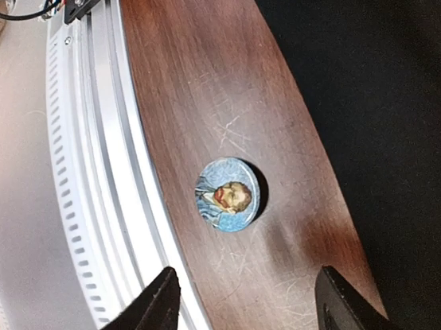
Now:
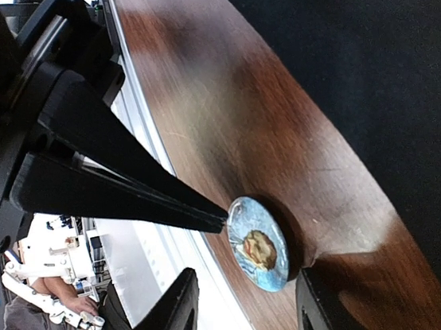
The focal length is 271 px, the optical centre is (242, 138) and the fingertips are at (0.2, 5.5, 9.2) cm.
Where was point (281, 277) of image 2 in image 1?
[248, 218]
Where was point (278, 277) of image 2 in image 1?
[244, 219]
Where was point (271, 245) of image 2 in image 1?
[248, 193]
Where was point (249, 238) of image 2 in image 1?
[225, 188]
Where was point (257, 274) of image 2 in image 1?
[220, 217]
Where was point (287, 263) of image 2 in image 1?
[257, 207]
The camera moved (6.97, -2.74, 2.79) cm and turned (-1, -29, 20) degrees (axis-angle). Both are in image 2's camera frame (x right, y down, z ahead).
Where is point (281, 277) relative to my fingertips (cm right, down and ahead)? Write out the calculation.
Match in image 1: (248, 218)
Lens distortion: significant, but it mostly cancels in the depth
Without the rotation = (248, 218) rotated by (1, 29, -20) degrees = (431, 192)
Disparity in x = 431 - 281 = 150 px
Pixels from centre = 431 - 242 = 189 px
Depth = (focal length × move right - pixels from centre × move ahead) / disparity = (271 × 6.97 - 189 × 2.79) / 150 = (1888.87 - 527.31) / 150 = 1361.56 / 150 = 9.1 cm
Right of the camera ≈ 1.4 cm
Down from the camera ≈ 5.2 cm
Offset = (right, down, depth) - fingertips = (1.4, 5.2, 9.1) - (0.2, 5.5, 9.2) = (1.2, -0.3, -0.1) cm
Between the fingers? yes
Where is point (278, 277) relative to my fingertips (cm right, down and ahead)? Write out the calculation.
Match in image 1: (244, 219)
Lens distortion: significant, but it mostly cancels in the depth
Without the rotation = (244, 219) rotated by (1, 29, -20) degrees = (426, 194)
Disparity in x = 426 - 278 = 148 px
Pixels from centre = 426 - 242 = 184 px
Depth = (focal length × move right - pixels from centre × move ahead) / disparity = (271 × 6.97 - 184 × 2.79) / 148 = (1888.87 - 513.36) / 148 = 1375.51 / 148 = 9.3 cm
Right of the camera ≈ 1.3 cm
Down from the camera ≈ 5.3 cm
Offset = (right, down, depth) - fingertips = (1.3, 5.3, 9.3) - (0.2, 5.5, 9.2) = (1.1, -0.2, 0.1) cm
Between the fingers? yes
